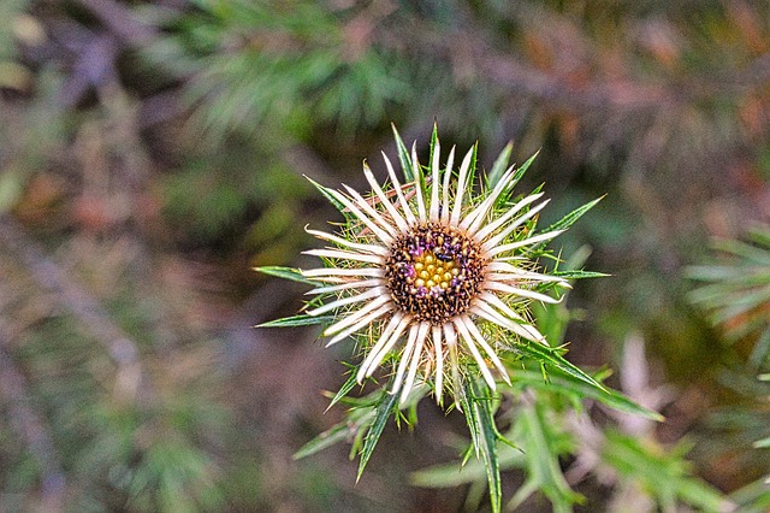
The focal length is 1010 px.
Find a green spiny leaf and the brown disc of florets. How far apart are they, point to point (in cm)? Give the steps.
Green spiny leaf: at (556, 361), depth: about 13.3 cm
Brown disc of florets: at (434, 272), depth: about 13.8 cm
Offset in the image plane: about 1.9 cm
Depth offset = 13.8 - 13.3 = 0.5 cm
Distance = sqrt(offset in the image plane^2 + depth offset^2) = sqrt(1.9^2 + 0.5^2) = 2.0 cm
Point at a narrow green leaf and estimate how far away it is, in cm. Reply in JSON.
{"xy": [582, 391], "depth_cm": 16.0}
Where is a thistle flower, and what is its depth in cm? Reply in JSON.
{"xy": [433, 272], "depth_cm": 13.8}
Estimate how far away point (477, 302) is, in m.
0.139
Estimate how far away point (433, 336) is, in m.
0.138
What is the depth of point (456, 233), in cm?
14.2
